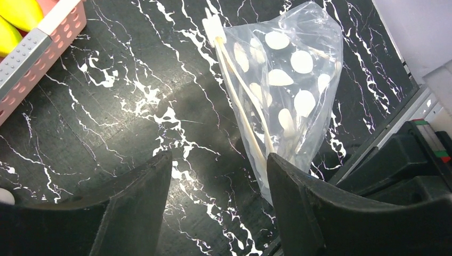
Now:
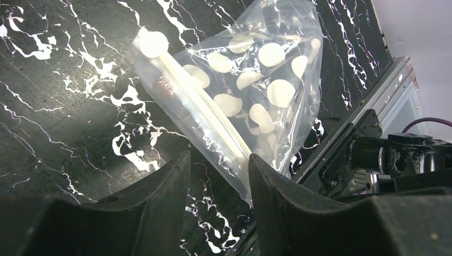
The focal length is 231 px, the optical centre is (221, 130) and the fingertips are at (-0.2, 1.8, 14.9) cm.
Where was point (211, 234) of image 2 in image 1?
[235, 245]
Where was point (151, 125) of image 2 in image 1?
[185, 140]
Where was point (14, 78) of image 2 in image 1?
[87, 101]
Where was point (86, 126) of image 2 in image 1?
[134, 138]
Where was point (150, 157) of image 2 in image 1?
[183, 167]
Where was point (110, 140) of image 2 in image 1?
[151, 150]
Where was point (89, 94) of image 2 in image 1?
[138, 113]
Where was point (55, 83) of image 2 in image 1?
[114, 104]
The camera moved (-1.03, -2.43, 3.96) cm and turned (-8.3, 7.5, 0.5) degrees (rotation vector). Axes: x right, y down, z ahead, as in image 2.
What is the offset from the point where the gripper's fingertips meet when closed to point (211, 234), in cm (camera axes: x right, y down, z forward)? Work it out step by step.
In image 1: (235, 245)
Lens distortion: small
Corrected for the turn = (235, 245) rotated by (8.3, -7.5, -0.5) degrees = (206, 206)
Shift in y = 206 - 234 = -28 px
Pixels from centre = 206 - 130 = 76 px
Depth = (focal length * move down - pixels from centre * move ahead) / shift = (231 * (-2.43) - 76 * 3.96) / (-28) = (-561.33 - 300.96) / (-28) = -862.29 / (-28) = 30.8 cm
Right of the camera = (x - centre x) * depth / focal length = (211 - 221) * 30.8 / 231 = -1.3 cm
Down from the camera = (y - centre y) * depth / focal length = (234 - 130) * 30.8 / 231 = 13.9 cm
From the fingertips = (right, down, depth) - fingertips = (-1.3, 13.9, 30.8) - (-0.2, 1.8, 14.9) = (-1.1, 12.1, 15.9) cm
Between the fingers? no
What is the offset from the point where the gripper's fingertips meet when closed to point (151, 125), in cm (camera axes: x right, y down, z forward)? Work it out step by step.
In image 1: (185, 140)
Lens distortion: small
Corrected for the turn = (185, 140) rotated by (8.3, -7.5, -0.5) degrees = (153, 107)
Shift in y = 107 - 125 = -18 px
Pixels from centre = 107 - 130 = -23 px
Depth = (focal length * move down - pixels from centre * move ahead) / shift = (231 * (-2.43) - (-23) * 3.96) / (-18) = (-561.33 - (-91.08)) / (-18) = -470.25 / (-18) = 26.1 cm
Right of the camera = (x - centre x) * depth / focal length = (151 - 221) * 26.1 / 231 = -7.9 cm
Down from the camera = (y - centre y) * depth / focal length = (125 - 130) * 26.1 / 231 = -0.6 cm
From the fingertips = (right, down, depth) - fingertips = (-7.9, -0.6, 26.1) - (-0.2, 1.8, 14.9) = (-7.7, -2.4, 11.2) cm
Between the fingers? no
